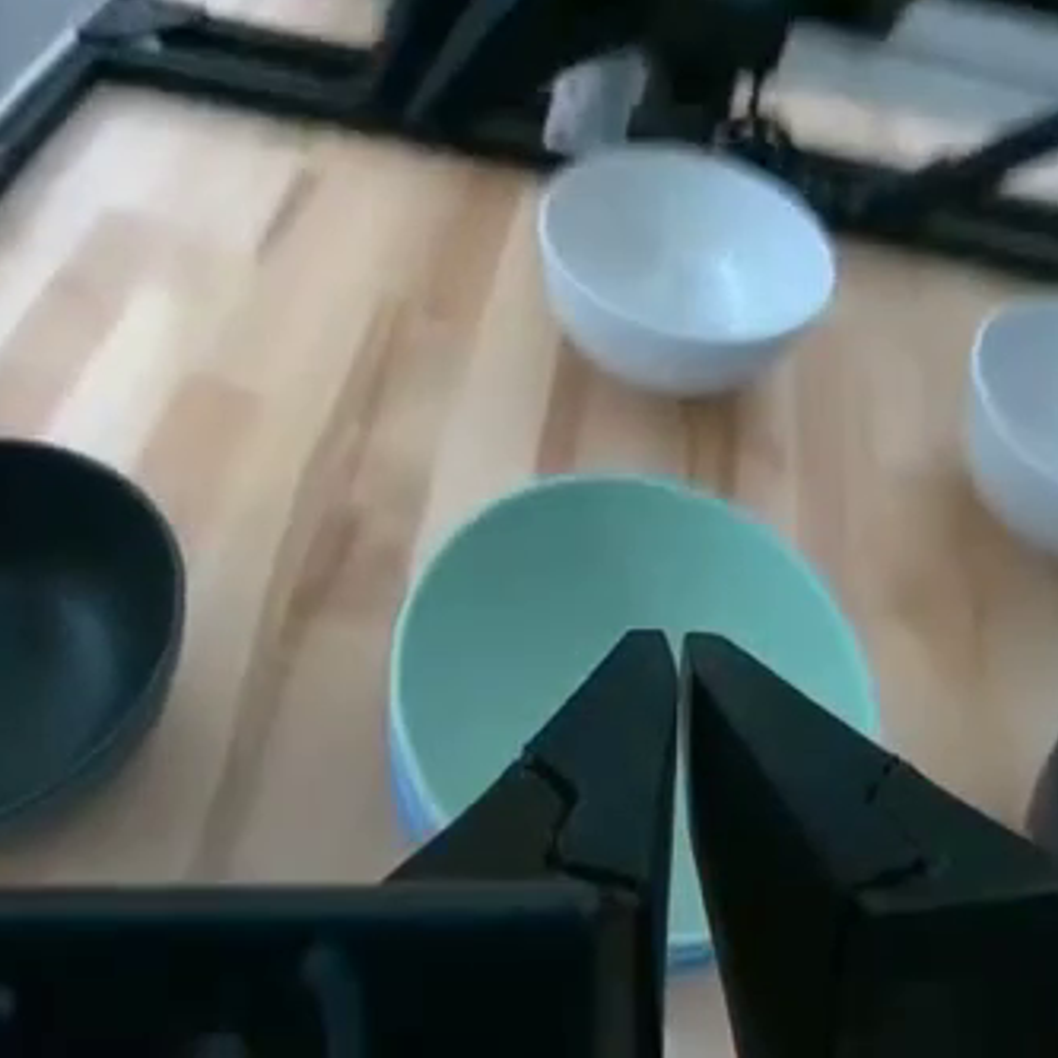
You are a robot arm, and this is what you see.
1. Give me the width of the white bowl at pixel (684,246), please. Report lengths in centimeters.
14.9 cm
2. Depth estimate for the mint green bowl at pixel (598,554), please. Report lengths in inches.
13.2 in
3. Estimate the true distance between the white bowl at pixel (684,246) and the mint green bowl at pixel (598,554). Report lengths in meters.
0.288 m
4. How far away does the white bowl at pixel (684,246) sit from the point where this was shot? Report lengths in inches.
22.4 in
